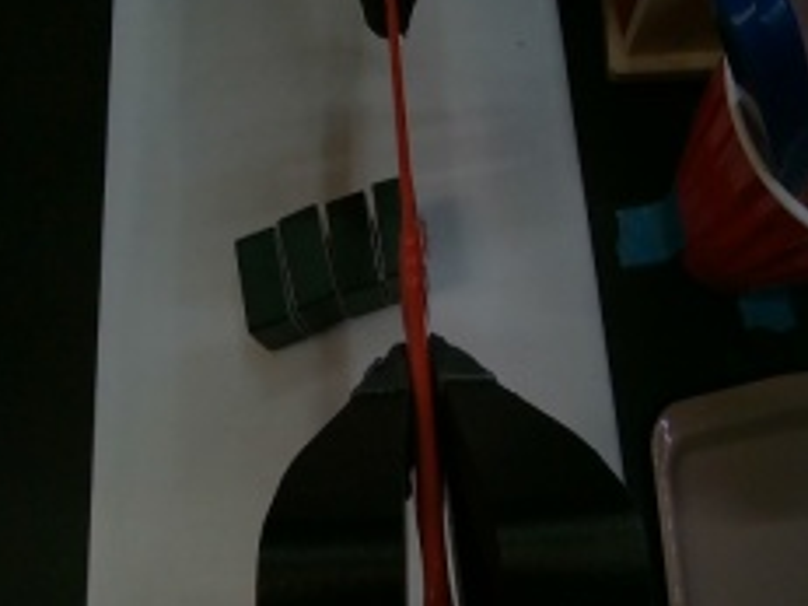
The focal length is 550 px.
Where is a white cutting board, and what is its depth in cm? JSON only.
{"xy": [250, 85], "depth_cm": 32.4}
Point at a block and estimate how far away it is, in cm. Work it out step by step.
Position in the image: (271, 320)
Edge pixels: (243, 296), (284, 285)
Apparent size = sqrt((284 - 243)^2 + (296 - 285)^2) = 42 px
Real size: about 2.1 cm
Distance = focal length * real size / apparent size = 550 * 2.1 / 42 = 27.5 cm
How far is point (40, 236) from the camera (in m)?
0.321
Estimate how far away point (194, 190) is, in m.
0.315
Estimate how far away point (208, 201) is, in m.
0.313
